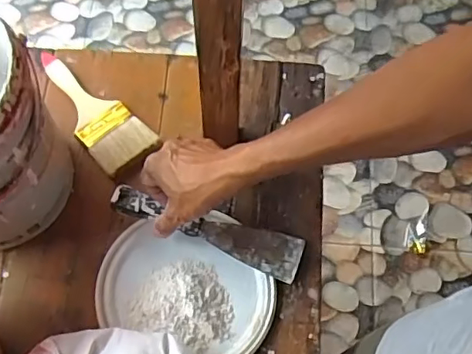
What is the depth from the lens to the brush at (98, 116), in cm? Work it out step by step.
Edge pixels: (40, 54), (150, 153)
Physical span across the view ≈ 17.1 cm
Apparent span = √((150 − 40)² + (153 − 54)²) = 148 px
Focal length ≈ 550 px
Depth = focal length × physical span ÷ apparent span = 550 × 17.1 ÷ 148 = 63.5 cm
